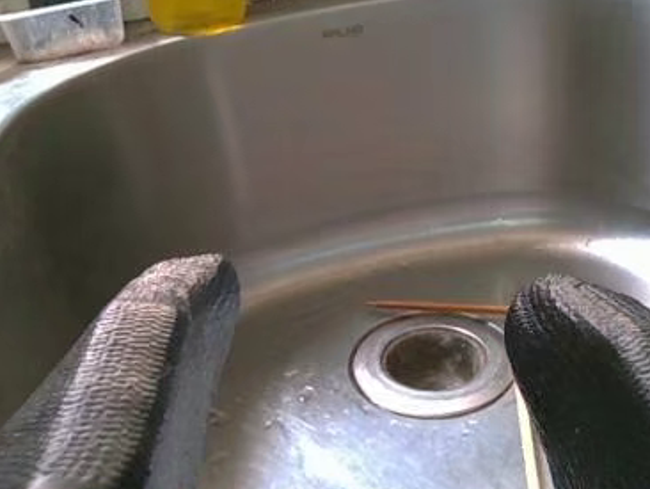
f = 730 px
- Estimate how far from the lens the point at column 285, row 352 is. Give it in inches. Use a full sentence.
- The point at column 285, row 352 appears at a camera distance of 19.1 inches.
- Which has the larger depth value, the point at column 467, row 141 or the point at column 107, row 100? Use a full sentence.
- Comparing how far the point at column 467, row 141 and the point at column 107, row 100 are from the camera, the farther is the point at column 467, row 141.
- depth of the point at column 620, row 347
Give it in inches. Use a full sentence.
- From the look of it, the point at column 620, row 347 is 3.0 inches from the camera.
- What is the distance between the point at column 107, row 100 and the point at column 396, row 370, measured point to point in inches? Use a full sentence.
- A straight line from the point at column 107, row 100 to the point at column 396, row 370 would be 9.7 inches long.
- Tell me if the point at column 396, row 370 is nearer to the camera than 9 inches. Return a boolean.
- false
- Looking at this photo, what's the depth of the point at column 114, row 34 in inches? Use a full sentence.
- Relative to the camera, the point at column 114, row 34 sits at a depth of 18.0 inches.
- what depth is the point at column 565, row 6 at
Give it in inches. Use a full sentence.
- The depth of the point at column 565, row 6 is 19.1 inches.
